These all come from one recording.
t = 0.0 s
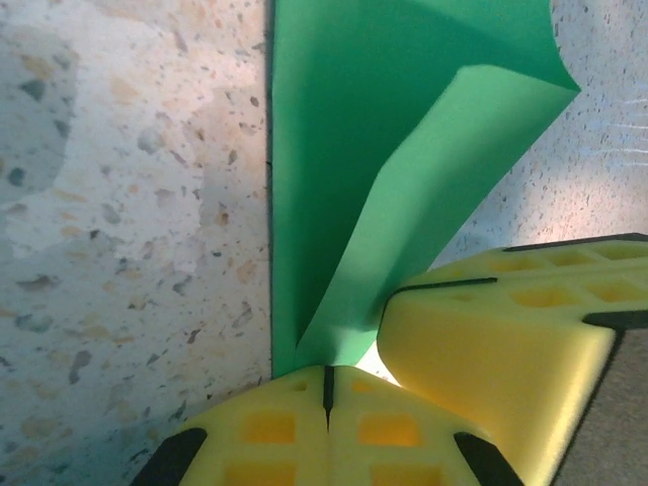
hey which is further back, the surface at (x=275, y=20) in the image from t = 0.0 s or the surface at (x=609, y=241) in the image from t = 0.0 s The surface at (x=609, y=241) in the image from t = 0.0 s
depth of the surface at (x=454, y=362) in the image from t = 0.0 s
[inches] 2.8 inches
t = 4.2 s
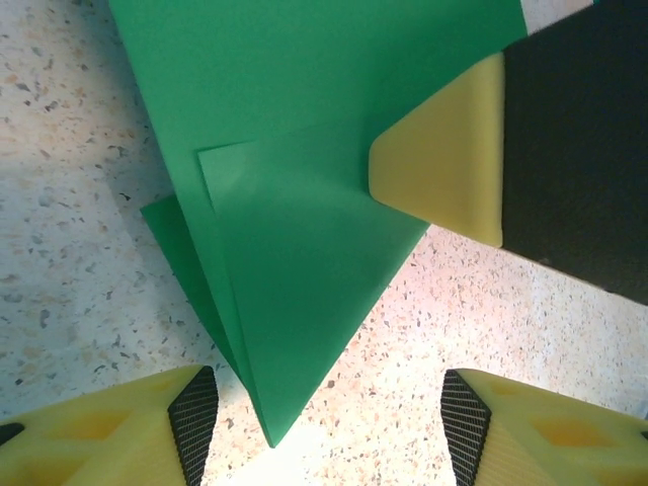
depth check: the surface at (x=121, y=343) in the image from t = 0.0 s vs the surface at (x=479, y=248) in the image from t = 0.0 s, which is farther The surface at (x=479, y=248) in the image from t = 0.0 s
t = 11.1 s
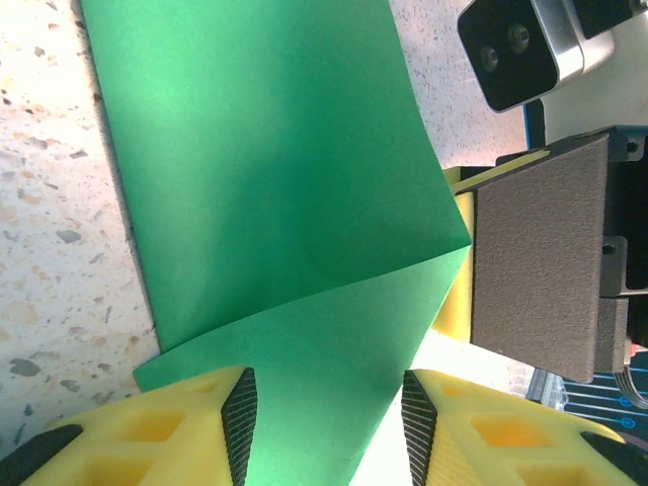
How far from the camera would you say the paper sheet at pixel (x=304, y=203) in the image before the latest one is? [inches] 4.3 inches
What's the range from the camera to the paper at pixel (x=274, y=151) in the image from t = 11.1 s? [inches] 4.6 inches
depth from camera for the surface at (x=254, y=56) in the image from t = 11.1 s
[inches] 4.4 inches
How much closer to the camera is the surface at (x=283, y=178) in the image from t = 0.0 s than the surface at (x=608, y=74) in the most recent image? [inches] 2.1 inches
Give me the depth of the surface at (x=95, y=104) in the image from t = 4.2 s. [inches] 5.0 inches
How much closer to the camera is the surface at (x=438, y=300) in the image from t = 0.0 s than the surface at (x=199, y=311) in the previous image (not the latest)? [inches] 2.2 inches
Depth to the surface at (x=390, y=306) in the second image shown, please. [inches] 7.6 inches
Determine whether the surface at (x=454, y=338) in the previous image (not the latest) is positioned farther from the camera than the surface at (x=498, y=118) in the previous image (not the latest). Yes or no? Yes
